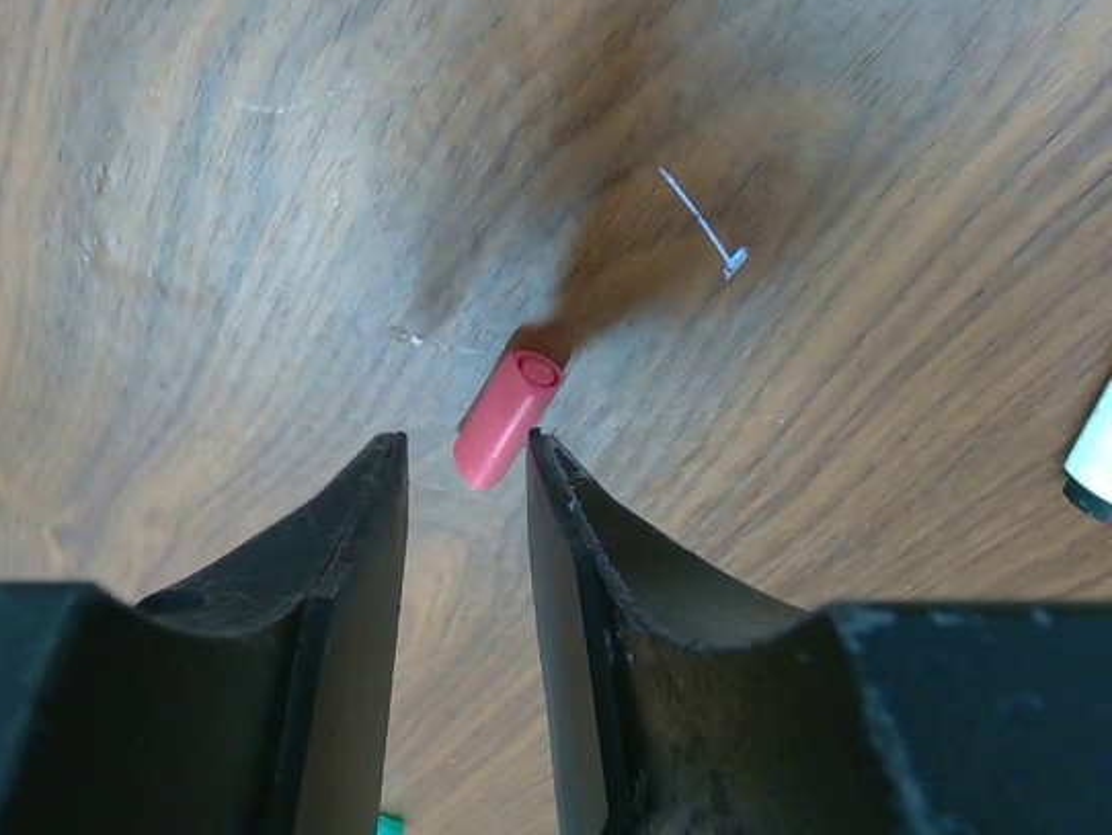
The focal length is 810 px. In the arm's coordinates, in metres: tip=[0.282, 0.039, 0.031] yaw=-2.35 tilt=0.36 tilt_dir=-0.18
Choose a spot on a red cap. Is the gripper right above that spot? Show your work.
Red cap: pixel (518, 394)
Going straight down, the gripper lands at: (476, 415)
Offset right in the picture ≈ 0.008 m
Offset up in the picture ≈ 0.006 m
Picture right, in the arm's axes = (cos(yaw), sin(yaw)) = (cos(-2.35), sin(-2.35)) = (-0.703, -0.711)
Picture up, in the arm's axes = (-sin(yaw), cos(yaw)) = (0.711, -0.703)
Move = offset right × picture right + offset up × picture up = 0.008 × (-0.703, -0.711) + 0.006 × (0.711, -0.703) = (-0.001, -0.010) m
New position = tip + move = (0.282, 0.039) + (-0.001, -0.010) = (0.281, 0.029) m
Distance to move = √((-0.001)² + (-0.010)²) = 0.010 m
Lined up (within 0.02 m)? 0.010 < 0.02, so yes
